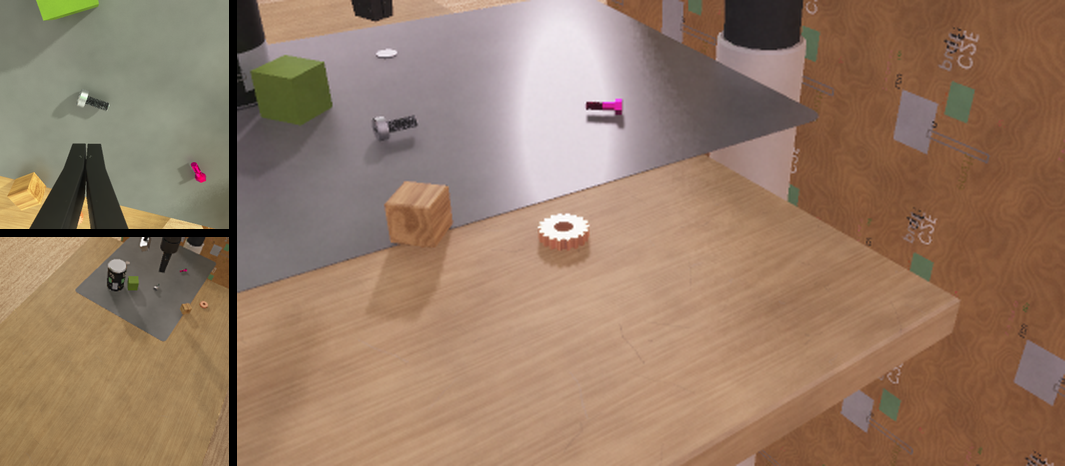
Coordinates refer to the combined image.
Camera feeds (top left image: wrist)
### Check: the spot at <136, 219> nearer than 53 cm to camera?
yes

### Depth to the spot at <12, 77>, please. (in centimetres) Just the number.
18.4

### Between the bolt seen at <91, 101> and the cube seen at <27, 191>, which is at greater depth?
cube

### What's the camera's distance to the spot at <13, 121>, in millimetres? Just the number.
208

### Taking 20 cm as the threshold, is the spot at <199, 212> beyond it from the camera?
yes

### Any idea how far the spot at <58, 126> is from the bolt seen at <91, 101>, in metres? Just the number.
0.058

